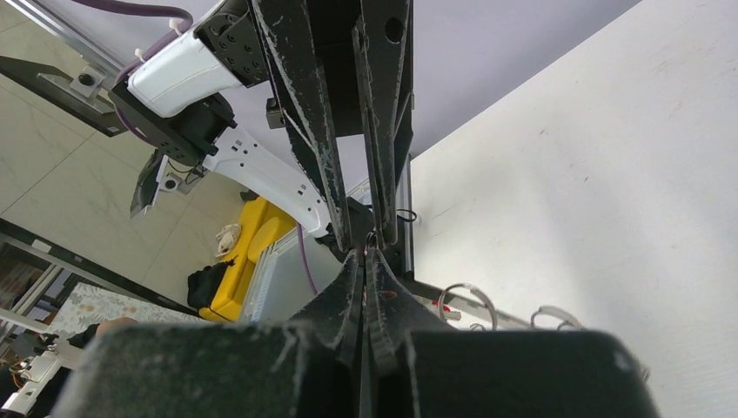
Please report the distance between the lens and the spot at x=593, y=198.
Options: 43.7 centimeters | 172.2 centimeters | 341.8 centimeters | 86.8 centimeters
Answer:
43.7 centimeters
Find the depth of the spot at x=159, y=273.
Options: 55.8 centimeters | 118.8 centimeters | 252.6 centimeters | 537.3 centimeters
Answer:
252.6 centimeters
Which is further into the scene, the spot at x=278, y=173 or the spot at x=117, y=235?
Options: the spot at x=117, y=235 | the spot at x=278, y=173
Answer:
the spot at x=117, y=235
If I'm looking through this camera, how far away is the spot at x=187, y=266?
Options: 410.0 centimeters | 267.6 centimeters | 628.3 centimeters
Answer:
267.6 centimeters
How much distance separates the camera from the spot at x=439, y=105?
Options: 145.7 centimeters | 74.6 centimeters | 284.8 centimeters
Answer:
74.6 centimeters
Camera distance of the spot at x=553, y=264?
Options: 42.6 centimeters | 125.0 centimeters | 72.9 centimeters | 24.8 centimeters
Answer:
42.6 centimeters
What distance is there between the spot at x=187, y=266 and the spot at x=278, y=173?
Options: 387.1 centimeters | 158.4 centimeters | 247.6 centimeters
Answer:
247.6 centimeters
